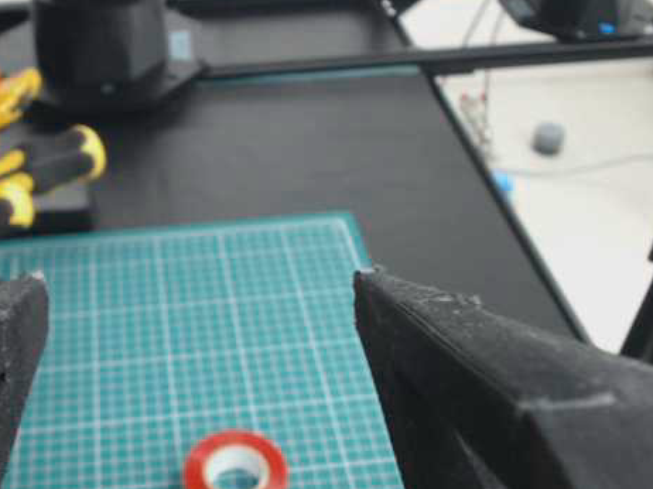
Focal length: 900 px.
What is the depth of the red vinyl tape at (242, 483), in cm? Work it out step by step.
Real size ≈ 5.9 cm
Opposite edges: (184, 483), (287, 483)
Size in the image = 287 − 184 = 103 px
Depth = focal length × real size / size in the image = 900 × 5.9 / 103 = 51.6 cm
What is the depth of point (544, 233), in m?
1.989
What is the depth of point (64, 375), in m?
0.609
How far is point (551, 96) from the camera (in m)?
2.414
